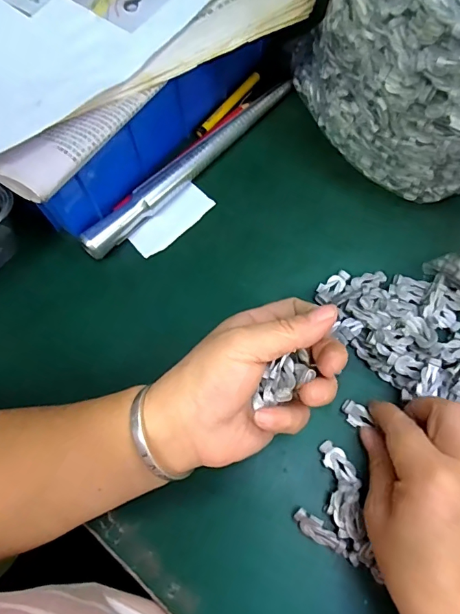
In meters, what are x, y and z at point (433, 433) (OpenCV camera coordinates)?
(0.119, 0.074, 0.251)

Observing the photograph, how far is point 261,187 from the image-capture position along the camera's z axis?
0.372 metres

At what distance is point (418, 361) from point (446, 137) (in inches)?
5.67

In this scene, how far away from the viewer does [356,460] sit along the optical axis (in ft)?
0.945

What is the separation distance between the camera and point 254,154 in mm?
381

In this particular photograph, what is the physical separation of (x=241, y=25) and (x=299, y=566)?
363mm

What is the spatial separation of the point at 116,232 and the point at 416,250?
245mm

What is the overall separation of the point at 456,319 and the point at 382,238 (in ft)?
0.286

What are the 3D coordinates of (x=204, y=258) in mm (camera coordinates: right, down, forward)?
(-21, -39, 349)

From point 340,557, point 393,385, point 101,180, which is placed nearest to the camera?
point 340,557

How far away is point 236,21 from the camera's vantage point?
0.300 m

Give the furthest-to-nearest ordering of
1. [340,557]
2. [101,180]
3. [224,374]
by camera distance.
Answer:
[101,180] → [340,557] → [224,374]

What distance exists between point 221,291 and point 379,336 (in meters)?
0.122

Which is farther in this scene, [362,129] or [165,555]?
[362,129]

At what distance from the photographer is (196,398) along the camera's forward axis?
8.84 inches

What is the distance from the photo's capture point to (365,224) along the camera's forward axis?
36.4 centimetres

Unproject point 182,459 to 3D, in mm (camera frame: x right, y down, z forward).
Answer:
(-26, 84, 236)

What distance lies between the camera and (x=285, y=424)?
0.237 m

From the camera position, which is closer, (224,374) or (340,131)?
(224,374)

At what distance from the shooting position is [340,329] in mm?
310

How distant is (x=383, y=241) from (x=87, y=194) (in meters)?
0.242

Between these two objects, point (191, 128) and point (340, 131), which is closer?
point (340, 131)

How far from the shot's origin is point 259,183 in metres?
0.373
